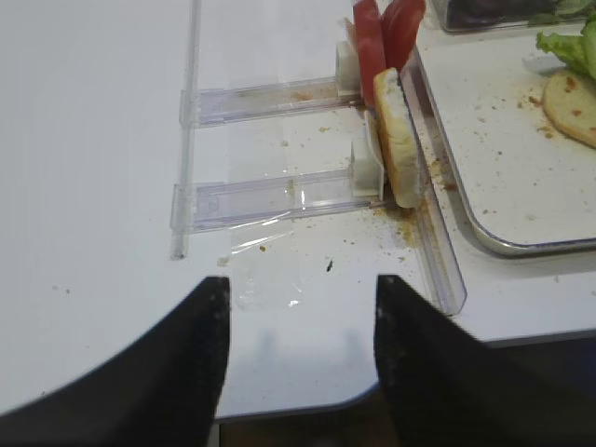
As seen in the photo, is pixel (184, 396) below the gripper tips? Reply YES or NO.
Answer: YES.
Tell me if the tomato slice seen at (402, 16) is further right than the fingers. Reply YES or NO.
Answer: YES
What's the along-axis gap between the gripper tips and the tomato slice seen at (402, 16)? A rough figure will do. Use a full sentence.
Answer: The fingertips would draw level with the tomato slice seen at (402, 16) after a forward move of 24 cm.
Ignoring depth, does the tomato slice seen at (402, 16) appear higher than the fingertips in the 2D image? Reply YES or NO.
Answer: YES.
